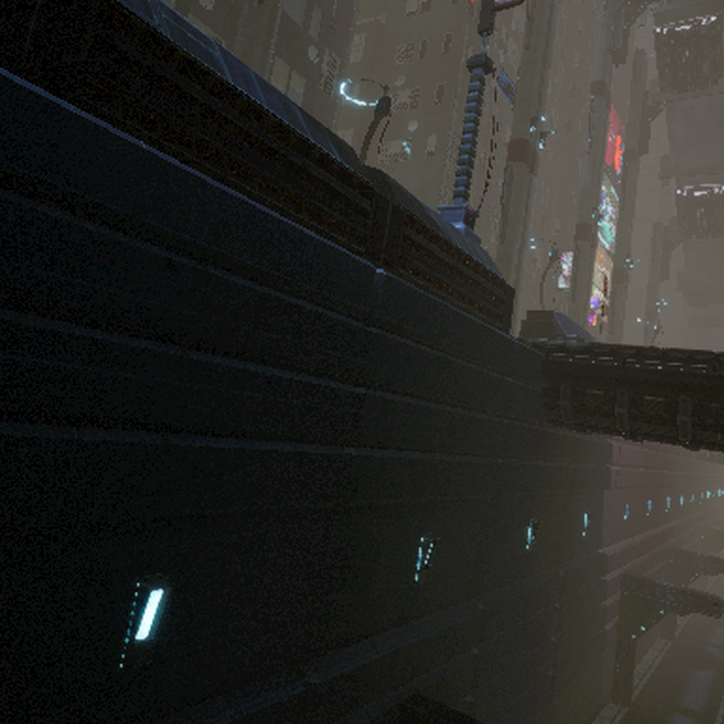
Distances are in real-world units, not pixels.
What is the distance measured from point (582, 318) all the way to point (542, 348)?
19.3 metres

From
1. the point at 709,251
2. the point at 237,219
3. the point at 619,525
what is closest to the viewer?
the point at 237,219

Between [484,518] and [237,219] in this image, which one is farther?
[484,518]

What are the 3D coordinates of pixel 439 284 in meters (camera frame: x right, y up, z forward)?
(1.56, 1.61, 12.17)

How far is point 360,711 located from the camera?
1019 centimetres

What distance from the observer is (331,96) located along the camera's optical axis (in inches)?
997

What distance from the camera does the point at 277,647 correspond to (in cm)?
845

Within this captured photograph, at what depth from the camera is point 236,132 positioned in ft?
24.5

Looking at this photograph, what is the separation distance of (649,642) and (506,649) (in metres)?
23.4

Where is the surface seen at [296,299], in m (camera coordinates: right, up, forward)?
(-0.87, 0.84, 7.85)

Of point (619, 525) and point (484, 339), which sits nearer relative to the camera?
point (484, 339)

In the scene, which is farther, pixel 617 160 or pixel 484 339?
pixel 617 160

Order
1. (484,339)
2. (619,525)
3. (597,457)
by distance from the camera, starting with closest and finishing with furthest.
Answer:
(484,339)
(597,457)
(619,525)

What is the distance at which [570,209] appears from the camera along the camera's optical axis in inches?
1895

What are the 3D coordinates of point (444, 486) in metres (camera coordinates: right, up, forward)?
(1.56, -2.30, 11.67)

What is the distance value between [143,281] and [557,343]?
1113 cm

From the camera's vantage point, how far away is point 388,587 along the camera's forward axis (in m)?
10.7

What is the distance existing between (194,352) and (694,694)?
98.8ft

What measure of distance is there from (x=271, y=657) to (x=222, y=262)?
17.3 feet

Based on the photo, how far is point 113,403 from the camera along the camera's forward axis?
5.81 meters

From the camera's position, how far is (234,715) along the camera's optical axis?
7.65 metres

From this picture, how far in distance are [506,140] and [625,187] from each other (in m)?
9.23

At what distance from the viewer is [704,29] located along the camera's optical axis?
3585 cm
